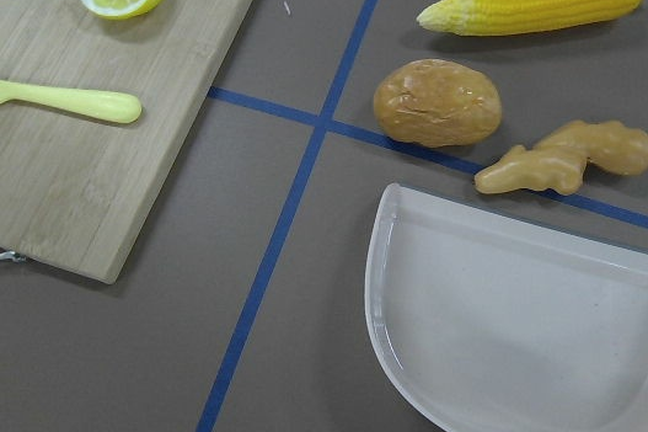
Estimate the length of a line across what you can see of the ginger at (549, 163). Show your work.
Actual span ≈ 13.3 cm
Edges: (475, 185), (647, 135)
Span in the image = √((647 - 475)² + (185 - 135)²) = 179 px
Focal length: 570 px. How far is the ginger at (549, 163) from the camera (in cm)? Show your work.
Distance from the camera = focal length × actual span / span in the image = 570 × 13.3 / 179 = 42.4 cm
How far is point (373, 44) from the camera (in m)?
0.470
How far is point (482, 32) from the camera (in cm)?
45.6
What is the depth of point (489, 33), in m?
0.459
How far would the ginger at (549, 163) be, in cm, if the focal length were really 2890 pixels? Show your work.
Distance from the camera = focal length × actual span / span in the image = 2890 × 13.3 / 179 = 214.7 cm
